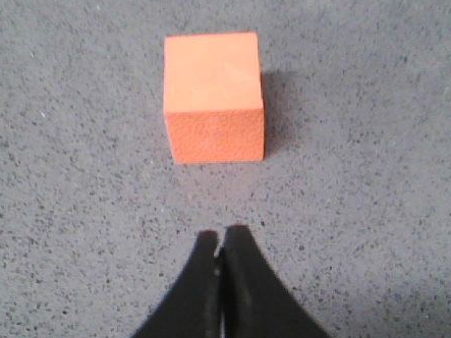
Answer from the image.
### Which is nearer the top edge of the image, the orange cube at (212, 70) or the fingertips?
The orange cube at (212, 70)

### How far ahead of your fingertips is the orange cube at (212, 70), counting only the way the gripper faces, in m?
0.200 m

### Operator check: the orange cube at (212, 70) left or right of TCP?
Left

